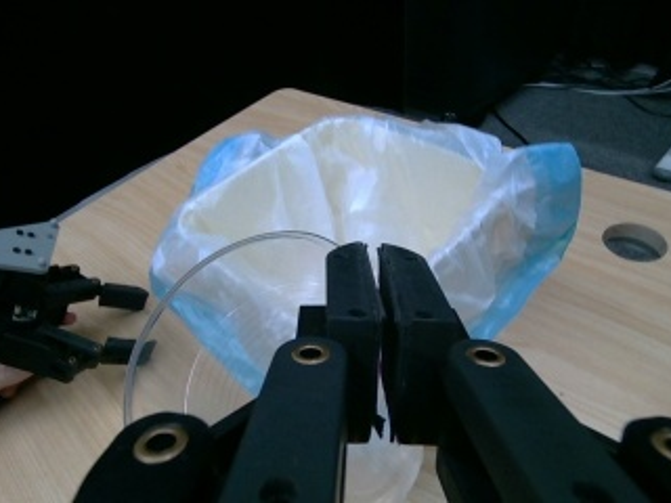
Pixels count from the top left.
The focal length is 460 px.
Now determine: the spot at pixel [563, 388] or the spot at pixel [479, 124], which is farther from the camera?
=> the spot at pixel [479, 124]
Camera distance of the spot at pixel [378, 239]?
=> 0.354m
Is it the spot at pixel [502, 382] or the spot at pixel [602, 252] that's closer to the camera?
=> the spot at pixel [502, 382]
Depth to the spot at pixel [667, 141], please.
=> 1.545m
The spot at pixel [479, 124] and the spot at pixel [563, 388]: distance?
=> 1.644m
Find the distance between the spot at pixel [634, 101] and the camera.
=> 1.746m
